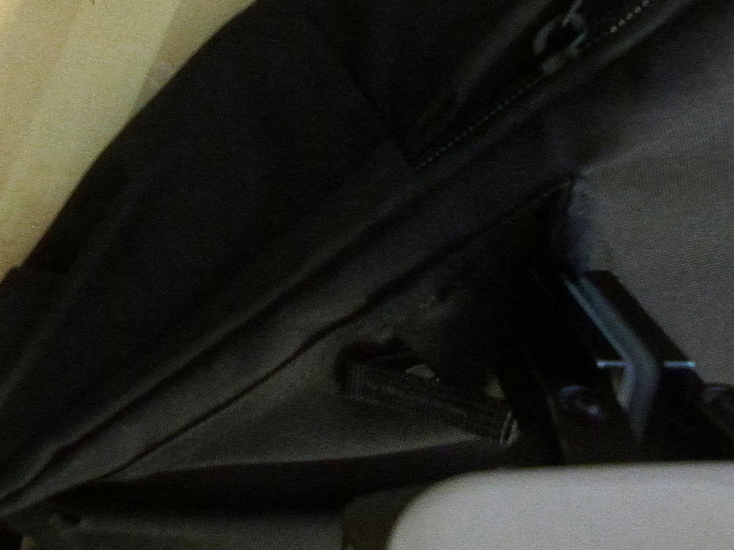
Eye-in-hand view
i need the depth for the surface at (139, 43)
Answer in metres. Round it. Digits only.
0.23
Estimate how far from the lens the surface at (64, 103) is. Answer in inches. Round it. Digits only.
9
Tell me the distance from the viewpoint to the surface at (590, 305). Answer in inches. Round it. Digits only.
6
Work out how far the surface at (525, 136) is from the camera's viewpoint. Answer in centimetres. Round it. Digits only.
16
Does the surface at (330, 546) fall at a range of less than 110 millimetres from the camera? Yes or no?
no
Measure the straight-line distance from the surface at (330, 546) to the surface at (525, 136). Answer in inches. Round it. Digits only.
5
